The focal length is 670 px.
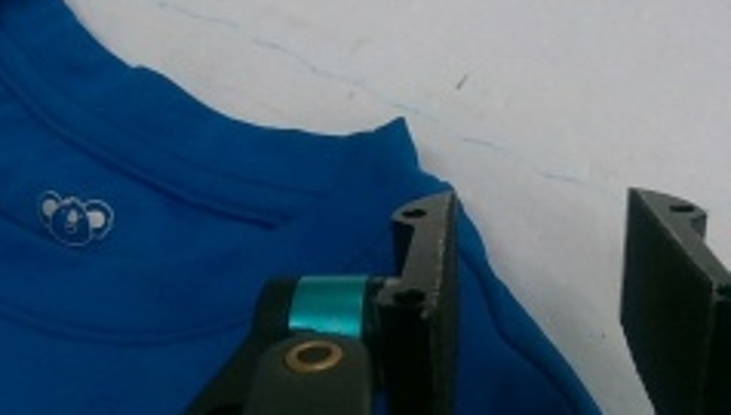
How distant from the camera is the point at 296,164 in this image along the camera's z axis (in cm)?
14.6

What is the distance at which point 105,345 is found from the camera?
13.4 cm

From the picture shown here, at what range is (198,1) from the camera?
0.19 metres

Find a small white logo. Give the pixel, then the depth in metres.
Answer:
[72,213], 0.152 metres

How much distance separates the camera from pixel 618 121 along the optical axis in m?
0.14

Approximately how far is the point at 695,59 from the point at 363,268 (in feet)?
0.31

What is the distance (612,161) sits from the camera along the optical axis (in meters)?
0.14

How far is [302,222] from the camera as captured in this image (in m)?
0.14

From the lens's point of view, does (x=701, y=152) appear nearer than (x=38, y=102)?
Yes

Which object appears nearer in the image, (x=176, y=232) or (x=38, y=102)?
(x=176, y=232)

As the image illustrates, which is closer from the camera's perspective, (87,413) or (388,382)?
(388,382)

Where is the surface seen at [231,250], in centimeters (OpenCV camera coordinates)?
(-2.6, 0.9, 13.7)

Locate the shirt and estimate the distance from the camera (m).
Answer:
(56, 348), 0.136 m

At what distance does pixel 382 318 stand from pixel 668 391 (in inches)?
1.56

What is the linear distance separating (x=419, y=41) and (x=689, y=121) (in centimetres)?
6.7

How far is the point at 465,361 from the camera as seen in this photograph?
10.5 centimetres

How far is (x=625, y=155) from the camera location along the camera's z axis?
0.14 metres

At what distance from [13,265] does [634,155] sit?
13.0 centimetres

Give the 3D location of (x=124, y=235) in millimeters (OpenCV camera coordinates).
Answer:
(-48, 6, 146)
